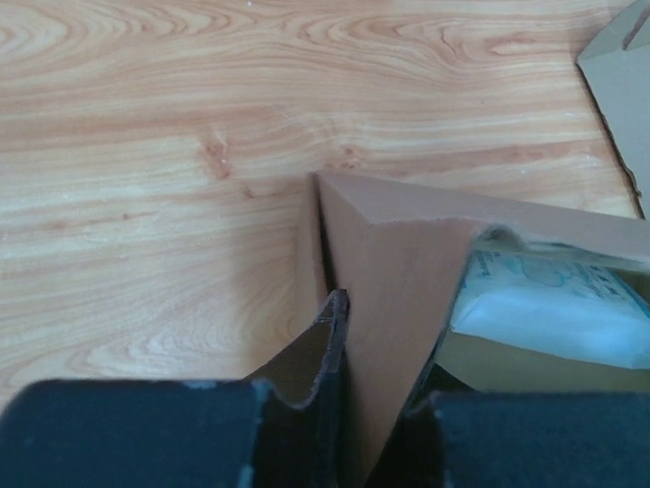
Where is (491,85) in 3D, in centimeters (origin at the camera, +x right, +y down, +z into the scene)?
(13.6, -12.9, 35.0)

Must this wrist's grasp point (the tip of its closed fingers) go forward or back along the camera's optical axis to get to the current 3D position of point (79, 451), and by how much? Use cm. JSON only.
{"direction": "back", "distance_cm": 11.8}

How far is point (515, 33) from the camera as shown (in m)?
0.36

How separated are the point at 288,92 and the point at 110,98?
0.12 metres

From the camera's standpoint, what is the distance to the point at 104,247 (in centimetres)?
27.8

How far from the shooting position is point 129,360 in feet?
0.89

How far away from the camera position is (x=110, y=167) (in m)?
0.28

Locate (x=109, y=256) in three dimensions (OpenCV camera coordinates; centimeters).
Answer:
(-13.1, 0.8, 27.7)

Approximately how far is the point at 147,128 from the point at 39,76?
0.07m

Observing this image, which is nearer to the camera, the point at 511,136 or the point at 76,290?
the point at 76,290

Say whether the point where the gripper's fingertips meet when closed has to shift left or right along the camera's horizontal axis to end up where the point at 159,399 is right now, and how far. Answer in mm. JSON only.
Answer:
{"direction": "left", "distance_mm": 22}

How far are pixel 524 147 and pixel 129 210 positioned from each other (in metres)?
0.30

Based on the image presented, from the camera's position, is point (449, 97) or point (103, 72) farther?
point (449, 97)

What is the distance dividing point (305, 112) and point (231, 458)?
30.4 centimetres

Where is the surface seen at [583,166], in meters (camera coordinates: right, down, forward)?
(0.220, -0.066, 0.357)

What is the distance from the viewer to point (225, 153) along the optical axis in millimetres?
301

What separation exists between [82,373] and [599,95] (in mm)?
448

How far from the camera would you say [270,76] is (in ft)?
1.03

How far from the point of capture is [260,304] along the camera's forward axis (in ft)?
0.95

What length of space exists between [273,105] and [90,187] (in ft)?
0.42

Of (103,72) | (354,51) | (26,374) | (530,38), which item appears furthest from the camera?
(530,38)

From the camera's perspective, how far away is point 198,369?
27.7 centimetres

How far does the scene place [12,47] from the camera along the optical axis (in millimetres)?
284

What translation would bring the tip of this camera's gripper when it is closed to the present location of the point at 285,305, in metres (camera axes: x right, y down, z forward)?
(-0.035, 0.022, 0.145)

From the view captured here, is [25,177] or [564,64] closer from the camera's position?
[25,177]

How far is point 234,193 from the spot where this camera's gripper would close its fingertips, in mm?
172

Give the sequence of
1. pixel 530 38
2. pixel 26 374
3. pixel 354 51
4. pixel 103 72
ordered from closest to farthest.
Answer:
pixel 26 374
pixel 103 72
pixel 354 51
pixel 530 38
